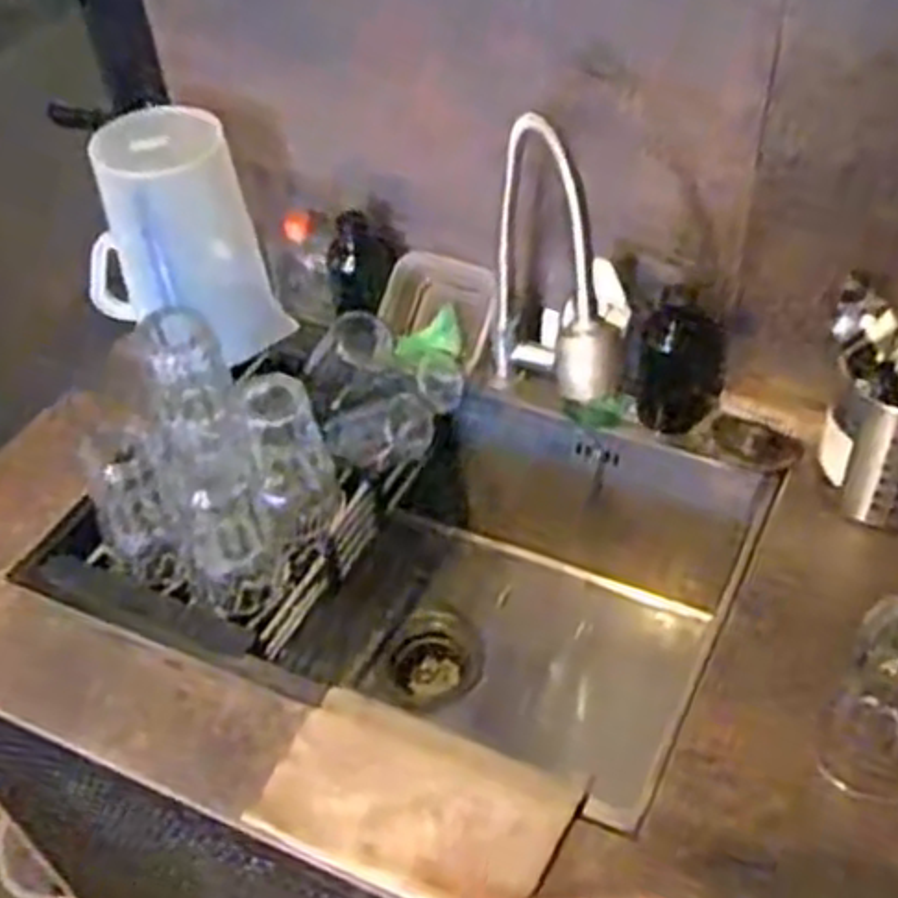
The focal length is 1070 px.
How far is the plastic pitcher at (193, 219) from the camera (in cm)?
103.9
